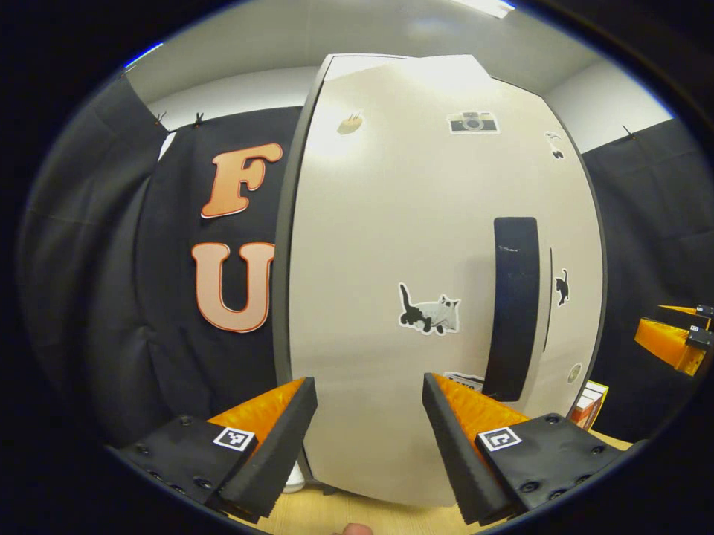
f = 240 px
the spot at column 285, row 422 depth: 3.2 in
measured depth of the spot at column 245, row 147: 23.9 in
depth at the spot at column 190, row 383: 25.0 in
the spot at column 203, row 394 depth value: 25.2 in
